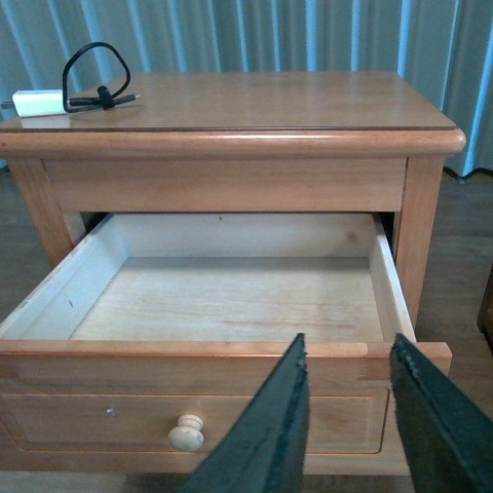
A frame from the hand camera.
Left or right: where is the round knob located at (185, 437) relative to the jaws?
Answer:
Left.
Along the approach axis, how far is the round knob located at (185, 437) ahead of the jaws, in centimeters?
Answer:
10.8 cm.
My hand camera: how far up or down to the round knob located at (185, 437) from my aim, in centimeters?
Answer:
Down: 19.0 cm.
